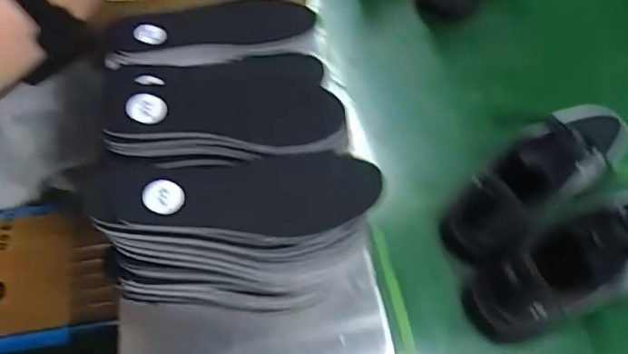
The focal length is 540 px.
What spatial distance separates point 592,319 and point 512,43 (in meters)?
0.349

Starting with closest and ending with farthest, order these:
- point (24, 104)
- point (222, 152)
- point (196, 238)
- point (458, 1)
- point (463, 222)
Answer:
point (196, 238) < point (222, 152) < point (463, 222) < point (458, 1) < point (24, 104)

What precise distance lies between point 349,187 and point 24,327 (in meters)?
0.523

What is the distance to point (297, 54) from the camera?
1.721 feet

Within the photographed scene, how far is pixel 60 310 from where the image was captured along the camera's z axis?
711mm

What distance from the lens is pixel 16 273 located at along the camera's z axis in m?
0.733

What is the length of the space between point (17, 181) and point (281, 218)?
591 millimetres

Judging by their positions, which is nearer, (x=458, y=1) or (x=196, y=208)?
(x=196, y=208)

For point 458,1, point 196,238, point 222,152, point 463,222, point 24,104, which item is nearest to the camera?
point 196,238

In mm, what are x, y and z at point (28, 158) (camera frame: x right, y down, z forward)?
(-435, -28, 817)

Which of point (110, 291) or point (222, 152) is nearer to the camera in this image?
point (222, 152)

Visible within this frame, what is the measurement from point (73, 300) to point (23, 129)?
0.908 ft

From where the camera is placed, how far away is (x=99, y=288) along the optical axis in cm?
72.5

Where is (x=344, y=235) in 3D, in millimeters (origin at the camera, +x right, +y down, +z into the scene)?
(23, 45, 407)

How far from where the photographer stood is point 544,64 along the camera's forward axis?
669mm

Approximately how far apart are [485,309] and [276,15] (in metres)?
0.349

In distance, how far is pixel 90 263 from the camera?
0.742 meters

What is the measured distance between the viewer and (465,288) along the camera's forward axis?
523 millimetres

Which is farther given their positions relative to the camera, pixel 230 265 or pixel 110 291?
pixel 110 291

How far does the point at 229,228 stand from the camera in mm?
404

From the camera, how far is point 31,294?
2.362ft

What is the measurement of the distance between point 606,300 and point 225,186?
0.356 m

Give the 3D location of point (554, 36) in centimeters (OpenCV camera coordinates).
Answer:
(29.0, -16.9, 64.4)
